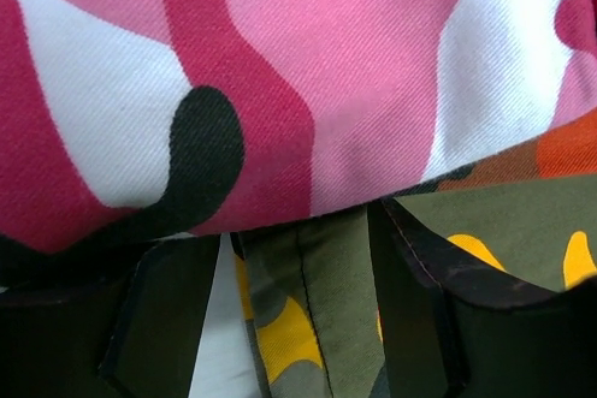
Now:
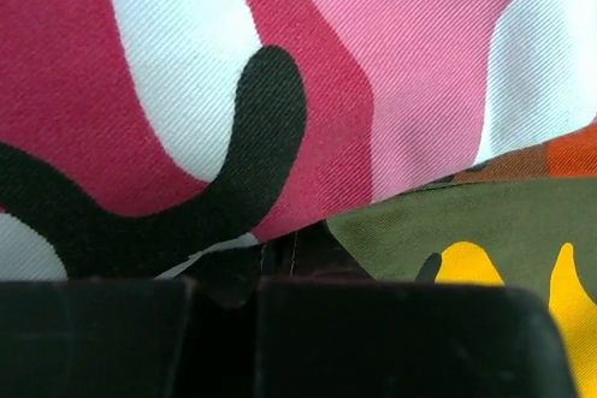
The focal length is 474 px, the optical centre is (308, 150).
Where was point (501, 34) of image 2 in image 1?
[447, 45]
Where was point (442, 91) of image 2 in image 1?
[388, 110]
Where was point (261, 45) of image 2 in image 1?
[191, 87]
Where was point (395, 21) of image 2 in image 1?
[331, 45]
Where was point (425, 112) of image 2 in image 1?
[372, 132]
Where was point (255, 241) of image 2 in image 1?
on the gripper
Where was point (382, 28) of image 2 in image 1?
[317, 54]
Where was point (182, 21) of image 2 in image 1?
[106, 74]
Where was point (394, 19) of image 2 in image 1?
[329, 44]
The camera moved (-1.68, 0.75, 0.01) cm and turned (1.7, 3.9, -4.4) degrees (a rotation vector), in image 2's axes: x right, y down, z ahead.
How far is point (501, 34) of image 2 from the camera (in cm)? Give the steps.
In image 1: (447, 45)
Lens distortion: small
Without the rotation = (447, 45) rotated by (-1.7, -3.9, 4.4) degrees = (419, 71)
Disparity in x = 419 - 501 = -82 px
Pixels from centre = 419 - 308 = 111 px
Depth = (focal length × move right - pixels from centre × move ahead) / disparity = (474 × (-1.68) - 111 × 0.01) / (-82) = (-796.32 - 1.11) / (-82) = -797.43 / (-82) = 9.7 cm
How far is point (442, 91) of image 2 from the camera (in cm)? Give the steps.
In image 1: (388, 110)
Lens distortion: small
Without the rotation = (388, 110) rotated by (-1.7, -3.9, 4.4) degrees = (357, 129)
Disparity in x = 357 - 442 = -85 px
Pixels from centre = 357 - 308 = 49 px
Depth = (focal length × move right - pixels from centre × move ahead) / disparity = (474 × (-1.68) - 49 × 0.01) / (-85) = (-796.32 - 0.49) / (-85) = -796.81 / (-85) = 9.4 cm
